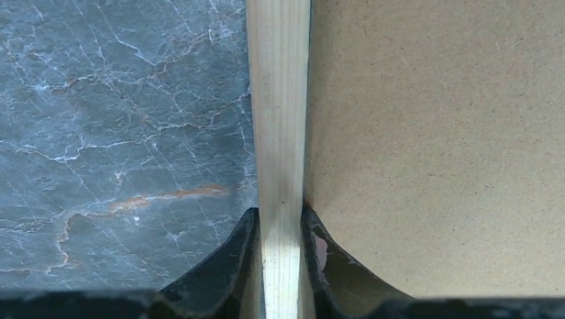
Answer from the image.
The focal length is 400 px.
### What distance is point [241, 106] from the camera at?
Roughly 13 centimeters.

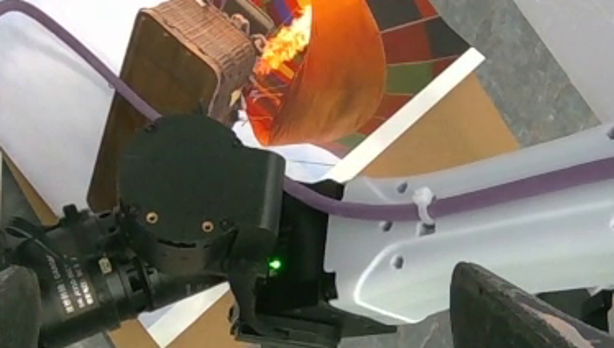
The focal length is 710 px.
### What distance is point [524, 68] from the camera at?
Roughly 71 centimeters.

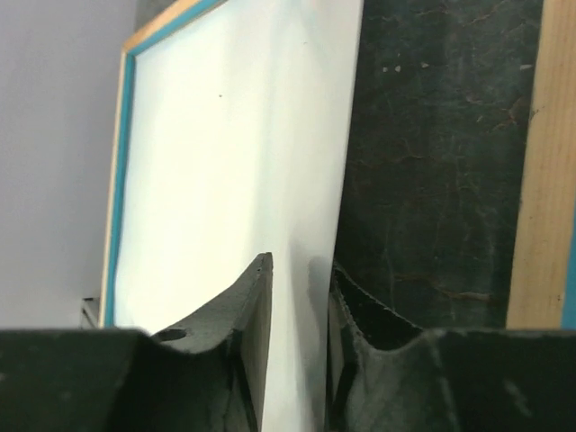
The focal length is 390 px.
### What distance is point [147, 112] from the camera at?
Roughly 39 centimeters.

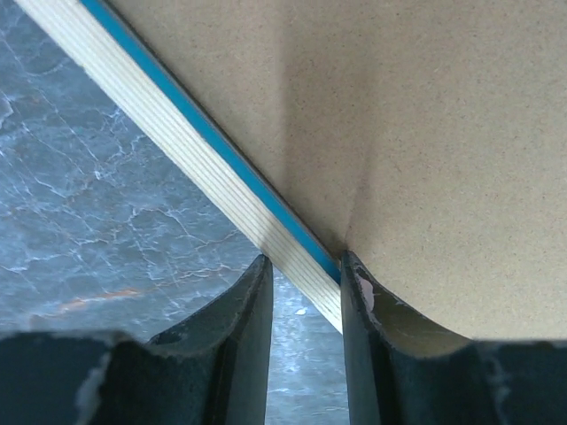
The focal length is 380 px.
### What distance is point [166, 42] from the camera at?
Roughly 13 centimeters.

